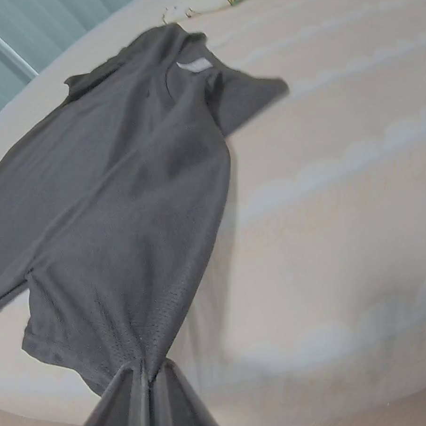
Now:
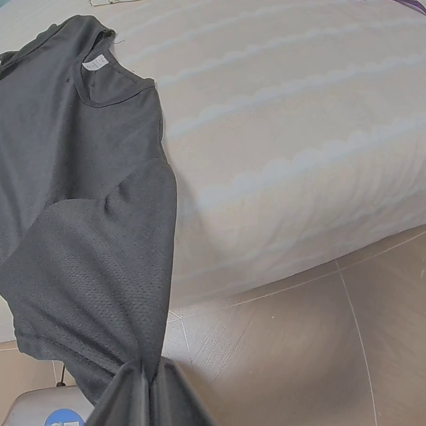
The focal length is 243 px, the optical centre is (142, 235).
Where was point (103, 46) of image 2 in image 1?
[193, 51]
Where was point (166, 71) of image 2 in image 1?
[298, 74]
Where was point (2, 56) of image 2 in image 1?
[69, 80]
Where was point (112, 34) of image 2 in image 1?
[202, 37]
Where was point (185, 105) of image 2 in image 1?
[352, 117]
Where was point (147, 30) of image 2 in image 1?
[249, 31]
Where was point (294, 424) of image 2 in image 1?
out of view
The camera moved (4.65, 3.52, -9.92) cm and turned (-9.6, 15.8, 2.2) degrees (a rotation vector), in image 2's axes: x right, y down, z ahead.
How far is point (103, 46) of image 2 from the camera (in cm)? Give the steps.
Same point in image 1: (193, 51)
Lens distortion: too large to triangulate
Depth ≈ 30.0 cm
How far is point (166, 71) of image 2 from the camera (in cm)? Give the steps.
Same point in image 1: (298, 74)
Lens distortion: too large to triangulate
Depth ≈ 24.8 cm
